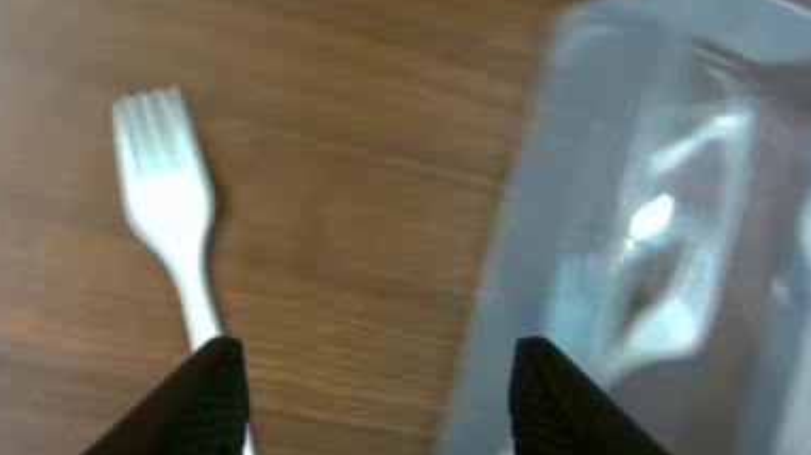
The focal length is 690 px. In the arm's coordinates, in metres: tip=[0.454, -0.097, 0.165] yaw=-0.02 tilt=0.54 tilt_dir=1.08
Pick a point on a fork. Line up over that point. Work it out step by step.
Fork: pixel (164, 179)
Spot straight below the gripper: (262, 221)
Error right in the image: about -0.036 m
Error up in the image: about 0.016 m
Image right, in the arm's axes = (cos(yaw), sin(yaw)) = (cos(-0.02), sin(-0.02)) = (1.000, -0.020)
Image up, in the arm's axes = (-sin(yaw), cos(yaw)) = (0.020, 1.000)
Move = error right * image right + error up * image up = -0.036 * (1.000, -0.020) + 0.016 * (0.020, 1.000) = (-0.036, 0.017) m
Target = tip + move = (0.454, -0.097) + (-0.036, 0.017) = (0.418, -0.080) m
Length of the move = sqrt((-0.036)^2 + 0.017^2) = 0.040 m
Lined up already (within 0.02 m)? 0.040 >= 0.02, so no
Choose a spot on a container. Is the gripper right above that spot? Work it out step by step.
Container: pixel (784, 175)
Spot straight below the gripper: (262, 221)
Error right in the image: about 0.250 m
Error up in the image: about 0.016 m
Image right, in the arm's axes = (cos(yaw), sin(yaw)) = (cos(-0.02), sin(-0.02)) = (1.000, -0.020)
Image up, in the arm's axes = (-sin(yaw), cos(yaw)) = (0.020, 1.000)
Move = error right * image right + error up * image up = 0.250 * (1.000, -0.020) + 0.016 * (0.020, 1.000) = (0.250, 0.011) m
Target = tip + move = (0.454, -0.097) + (0.250, 0.011) = (0.704, -0.086) m
Length of the move = sqrt(0.250^2 + 0.011^2) = 0.250 m
Lined up (within 0.02 m)? 0.250 >= 0.02, so no
